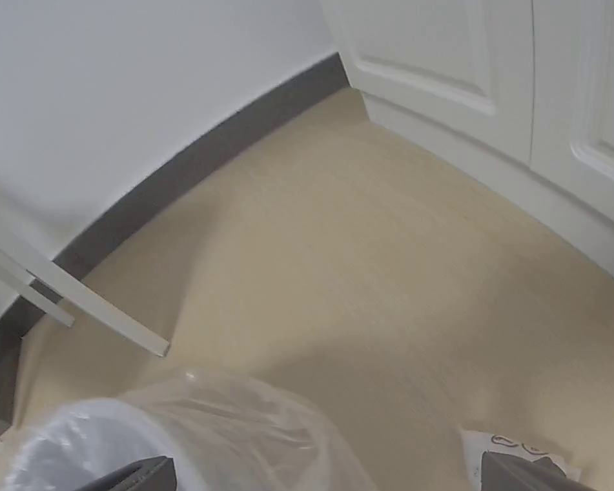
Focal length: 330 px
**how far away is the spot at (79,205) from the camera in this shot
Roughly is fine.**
28 in

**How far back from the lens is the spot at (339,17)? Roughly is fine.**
20 in

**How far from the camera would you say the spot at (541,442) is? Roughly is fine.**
9 in

